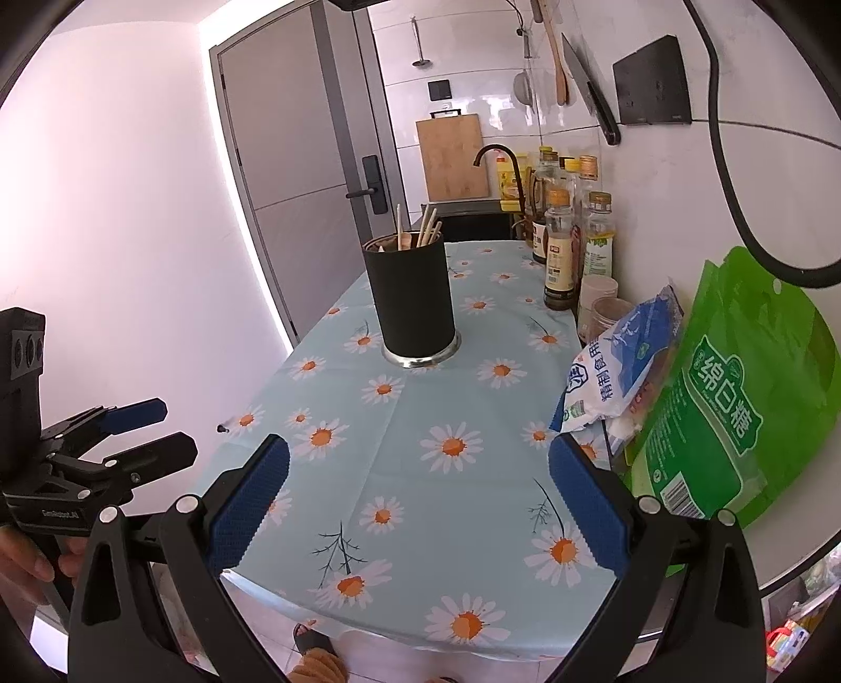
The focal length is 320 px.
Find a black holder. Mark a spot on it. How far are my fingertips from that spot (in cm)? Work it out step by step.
Where the fingertips would meet: pixel (419, 437), depth: about 12.9 cm
Black holder: pixel (410, 280), depth: about 38.7 cm
Ahead = object depth - fingertip depth = 38.7 - 12.9 = 25.8 cm
Right of the fingertips: about -0.9 cm
Down from the fingertips: about -11.9 cm
Straight-line distance = sqrt(ahead^2 + right^2 + down^2) = sqrt(25.8^2 + (-0.9)^2 + (-11.9)^2) = 28.4 cm
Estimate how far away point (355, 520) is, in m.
0.269
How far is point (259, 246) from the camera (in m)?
1.628
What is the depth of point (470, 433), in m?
0.338
